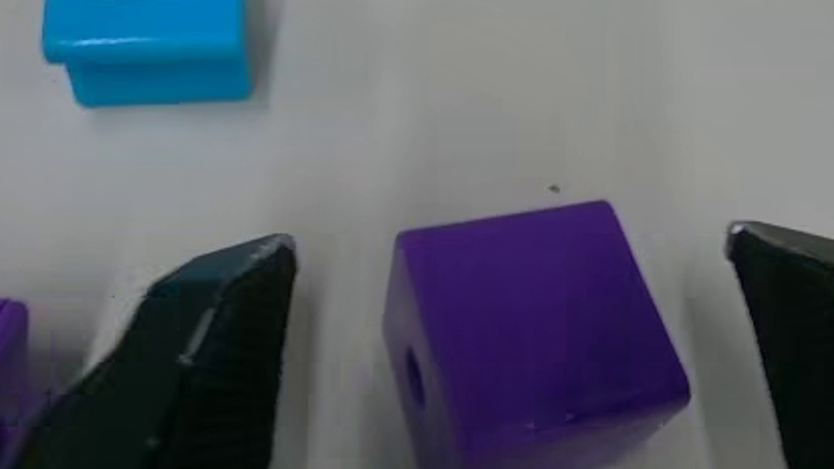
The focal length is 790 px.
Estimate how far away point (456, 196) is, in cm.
13.7
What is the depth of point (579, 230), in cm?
10.3
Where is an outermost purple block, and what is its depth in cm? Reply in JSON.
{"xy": [536, 349], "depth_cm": 9.2}
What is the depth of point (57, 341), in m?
0.112
